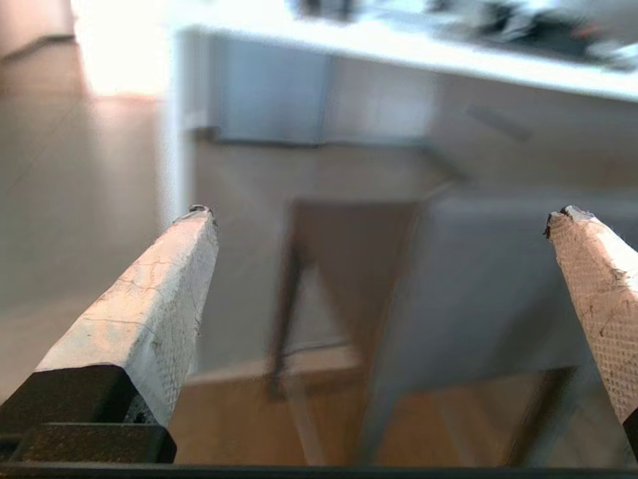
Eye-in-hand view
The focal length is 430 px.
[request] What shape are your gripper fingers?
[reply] They are long and taper toward narrow tips.
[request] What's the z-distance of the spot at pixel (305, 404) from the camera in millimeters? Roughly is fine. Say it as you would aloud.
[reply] one thousand seventy-two millimetres
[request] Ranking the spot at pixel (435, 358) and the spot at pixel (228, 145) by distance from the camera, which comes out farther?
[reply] the spot at pixel (228, 145)
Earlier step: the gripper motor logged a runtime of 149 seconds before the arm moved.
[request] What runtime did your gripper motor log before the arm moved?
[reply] 149 seconds
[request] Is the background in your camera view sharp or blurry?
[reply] Blurry
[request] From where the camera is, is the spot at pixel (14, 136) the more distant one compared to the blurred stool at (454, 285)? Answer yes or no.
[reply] yes
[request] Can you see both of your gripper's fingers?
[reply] Yes, both are visible
